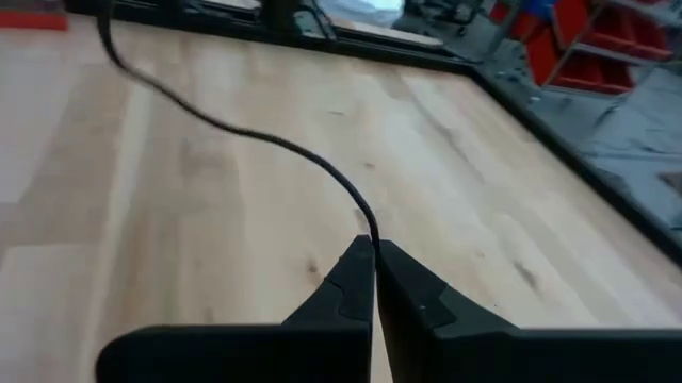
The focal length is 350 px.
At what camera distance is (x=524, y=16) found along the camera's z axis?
2887 millimetres

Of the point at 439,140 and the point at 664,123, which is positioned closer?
the point at 439,140

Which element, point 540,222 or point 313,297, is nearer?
point 313,297

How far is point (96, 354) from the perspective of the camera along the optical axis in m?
0.167

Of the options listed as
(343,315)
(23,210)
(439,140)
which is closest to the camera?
(343,315)

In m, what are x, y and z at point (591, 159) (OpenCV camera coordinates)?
(1.847, -0.254, 2.529)

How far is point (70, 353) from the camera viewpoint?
0.539ft

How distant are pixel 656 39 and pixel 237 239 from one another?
151.47 inches

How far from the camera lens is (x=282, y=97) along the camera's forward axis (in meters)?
0.396

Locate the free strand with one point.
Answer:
(229,127)

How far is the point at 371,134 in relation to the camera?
39.1 centimetres

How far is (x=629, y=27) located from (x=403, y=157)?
10.812 feet

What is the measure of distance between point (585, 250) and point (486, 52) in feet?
11.050

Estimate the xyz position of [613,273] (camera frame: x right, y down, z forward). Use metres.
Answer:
(0.263, 0.079, 0.332)

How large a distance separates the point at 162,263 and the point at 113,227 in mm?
43

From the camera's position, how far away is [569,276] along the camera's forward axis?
310 mm

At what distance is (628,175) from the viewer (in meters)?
2.505

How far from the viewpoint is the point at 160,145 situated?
0.931 ft
